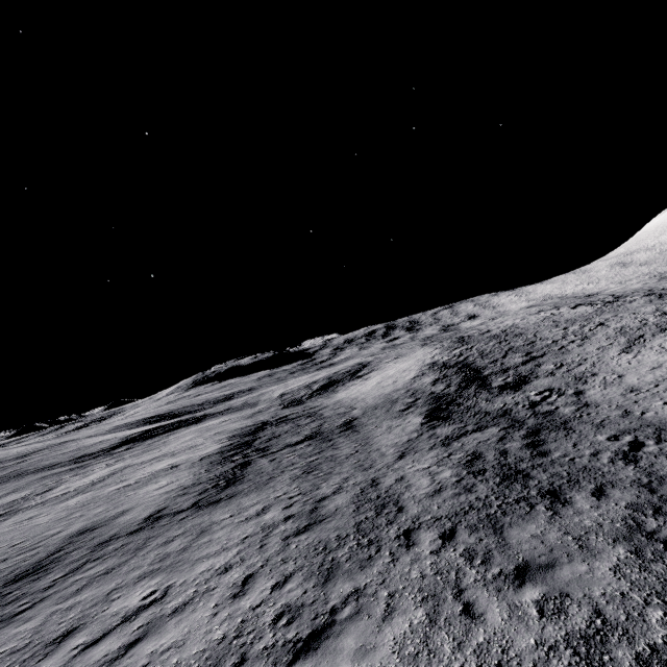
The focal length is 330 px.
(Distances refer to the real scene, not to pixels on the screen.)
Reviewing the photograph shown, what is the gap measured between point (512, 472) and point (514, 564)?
4.66 m

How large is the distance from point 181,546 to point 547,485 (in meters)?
11.3

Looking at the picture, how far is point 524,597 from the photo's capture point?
5.84 m

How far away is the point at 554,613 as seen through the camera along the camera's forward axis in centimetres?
541

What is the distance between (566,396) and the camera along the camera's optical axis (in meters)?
17.7

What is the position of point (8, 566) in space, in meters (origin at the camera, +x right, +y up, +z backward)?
(-12.05, -8.64, -12.38)

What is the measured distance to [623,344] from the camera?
24.5 metres

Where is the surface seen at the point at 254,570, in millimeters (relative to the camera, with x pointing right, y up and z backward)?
(-1993, -6004, -8445)

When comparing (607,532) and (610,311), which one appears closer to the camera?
(607,532)

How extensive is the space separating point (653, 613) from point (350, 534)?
613 cm

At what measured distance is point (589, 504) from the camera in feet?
26.9

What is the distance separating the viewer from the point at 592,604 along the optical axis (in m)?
5.43

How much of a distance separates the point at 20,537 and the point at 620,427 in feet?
85.0

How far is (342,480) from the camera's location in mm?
13203

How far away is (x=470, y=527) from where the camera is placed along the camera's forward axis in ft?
27.0

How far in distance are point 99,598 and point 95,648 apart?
2.23 metres

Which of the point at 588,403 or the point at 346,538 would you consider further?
the point at 588,403

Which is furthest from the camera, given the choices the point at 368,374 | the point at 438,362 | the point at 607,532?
the point at 368,374

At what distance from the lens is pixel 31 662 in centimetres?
708

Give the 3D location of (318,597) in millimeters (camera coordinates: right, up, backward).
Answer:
(-317, -5536, -6988)

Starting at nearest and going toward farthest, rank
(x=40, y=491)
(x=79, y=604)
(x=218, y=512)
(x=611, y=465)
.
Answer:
(x=79, y=604), (x=611, y=465), (x=218, y=512), (x=40, y=491)

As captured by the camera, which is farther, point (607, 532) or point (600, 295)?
point (600, 295)

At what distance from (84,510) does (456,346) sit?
38.7 m
